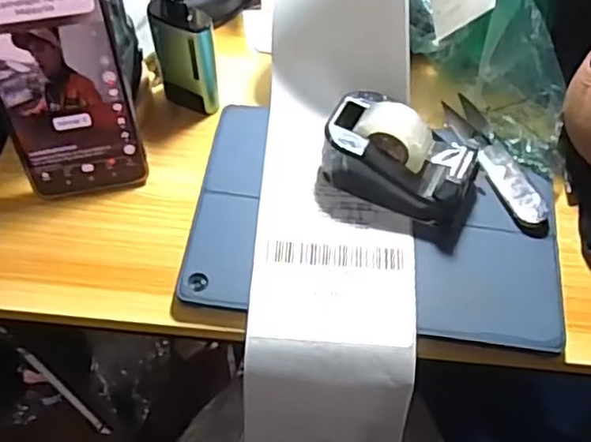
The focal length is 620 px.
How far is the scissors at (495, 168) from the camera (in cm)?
44.1
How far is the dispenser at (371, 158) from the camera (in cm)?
41.2
